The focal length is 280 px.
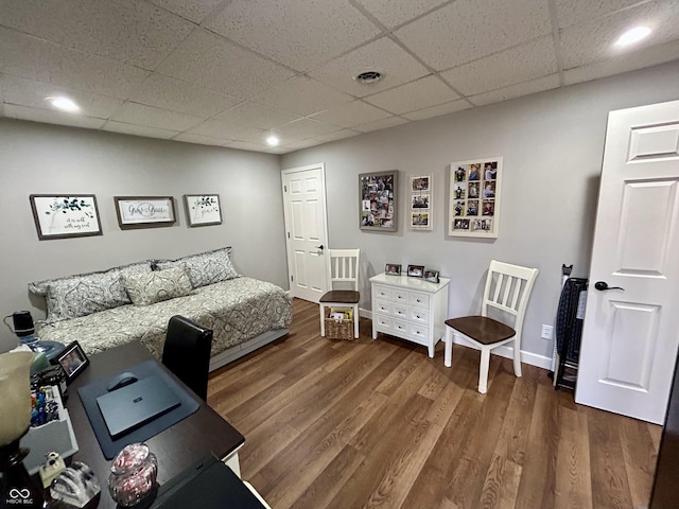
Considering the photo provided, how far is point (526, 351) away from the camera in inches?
100

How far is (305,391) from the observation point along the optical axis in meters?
2.30

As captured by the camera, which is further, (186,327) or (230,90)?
(230,90)

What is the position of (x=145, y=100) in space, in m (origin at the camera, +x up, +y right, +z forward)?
(1.13, -1.41, 2.05)

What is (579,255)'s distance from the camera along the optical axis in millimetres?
2191

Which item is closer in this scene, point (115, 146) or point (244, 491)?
point (244, 491)

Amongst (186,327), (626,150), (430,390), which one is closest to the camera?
(186,327)

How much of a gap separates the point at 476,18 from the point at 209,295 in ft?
9.94

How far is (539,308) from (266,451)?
2.41m

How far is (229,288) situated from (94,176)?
169 centimetres

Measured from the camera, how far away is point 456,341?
2996mm

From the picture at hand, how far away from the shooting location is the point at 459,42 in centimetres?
148

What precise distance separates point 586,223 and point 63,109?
4105 millimetres

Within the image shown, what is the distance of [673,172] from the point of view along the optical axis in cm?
161

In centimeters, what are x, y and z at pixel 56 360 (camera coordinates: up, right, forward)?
(-45, -121, 120)

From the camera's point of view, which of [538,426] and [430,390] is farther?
[430,390]

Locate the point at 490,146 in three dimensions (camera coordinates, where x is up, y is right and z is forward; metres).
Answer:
(0.95, 1.34, 2.48)

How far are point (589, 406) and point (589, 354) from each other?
39cm

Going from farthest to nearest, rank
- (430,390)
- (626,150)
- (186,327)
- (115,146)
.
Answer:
(115,146) → (430,390) → (626,150) → (186,327)

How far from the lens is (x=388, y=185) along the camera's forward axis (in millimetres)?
3174

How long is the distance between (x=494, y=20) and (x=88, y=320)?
3.51 m

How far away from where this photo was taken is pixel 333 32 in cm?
136

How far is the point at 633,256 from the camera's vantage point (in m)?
1.77
